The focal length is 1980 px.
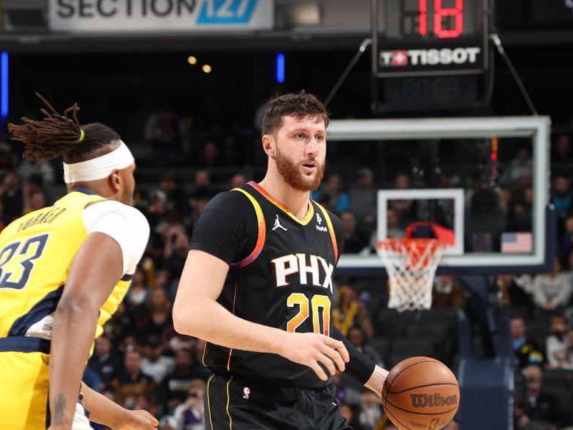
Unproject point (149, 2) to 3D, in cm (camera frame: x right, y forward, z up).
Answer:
(-201, 2900, 311)

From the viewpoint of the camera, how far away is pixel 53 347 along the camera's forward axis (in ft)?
21.4

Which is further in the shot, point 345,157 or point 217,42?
point 217,42

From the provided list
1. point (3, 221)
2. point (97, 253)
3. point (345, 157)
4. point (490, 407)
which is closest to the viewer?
point (97, 253)

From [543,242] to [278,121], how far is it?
8430mm

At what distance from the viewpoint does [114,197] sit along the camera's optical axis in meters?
7.83

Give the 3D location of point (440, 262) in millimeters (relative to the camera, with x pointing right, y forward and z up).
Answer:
(1264, 16263, -394)

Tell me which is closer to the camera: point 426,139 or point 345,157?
point 426,139

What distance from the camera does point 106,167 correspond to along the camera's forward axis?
25.5 ft

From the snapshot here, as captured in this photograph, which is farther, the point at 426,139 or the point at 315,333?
the point at 426,139

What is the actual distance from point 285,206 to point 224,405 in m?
0.87

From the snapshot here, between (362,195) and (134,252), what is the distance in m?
11.1

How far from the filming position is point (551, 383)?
22652 mm

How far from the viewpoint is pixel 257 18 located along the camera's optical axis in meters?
28.9

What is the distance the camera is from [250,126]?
37.7 m

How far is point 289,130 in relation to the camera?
7950 mm

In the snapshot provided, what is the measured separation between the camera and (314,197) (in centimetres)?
1928

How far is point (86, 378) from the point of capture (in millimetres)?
23588

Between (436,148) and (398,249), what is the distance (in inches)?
45.7

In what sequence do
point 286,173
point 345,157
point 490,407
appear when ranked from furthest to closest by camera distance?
point 345,157 > point 490,407 > point 286,173

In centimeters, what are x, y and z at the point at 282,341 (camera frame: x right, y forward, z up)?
(-1, 684, -44)

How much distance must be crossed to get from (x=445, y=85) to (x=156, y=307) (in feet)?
33.5

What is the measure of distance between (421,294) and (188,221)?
1315 cm
